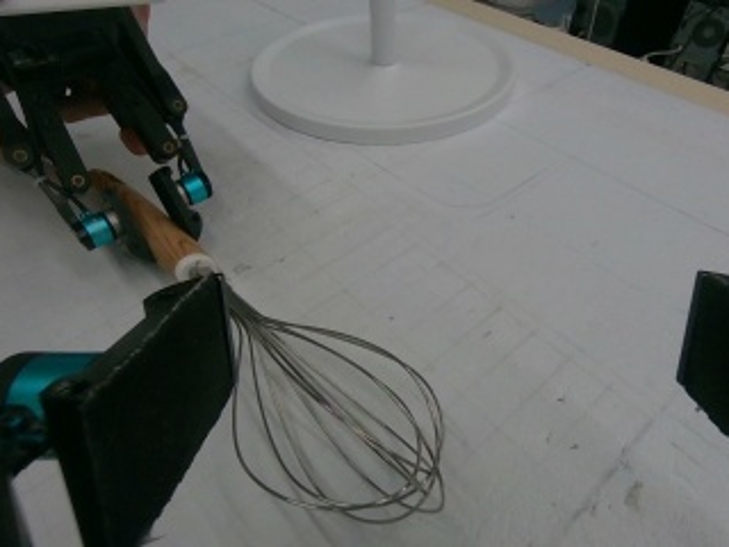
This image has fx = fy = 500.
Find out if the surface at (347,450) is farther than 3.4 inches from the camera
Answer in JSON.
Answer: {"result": true}
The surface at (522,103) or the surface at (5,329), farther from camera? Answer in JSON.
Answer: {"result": "surface at (522,103)"}
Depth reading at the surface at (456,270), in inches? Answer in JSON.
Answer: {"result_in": 9.6}
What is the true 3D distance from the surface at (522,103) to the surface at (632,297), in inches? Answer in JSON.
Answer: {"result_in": 7.6}
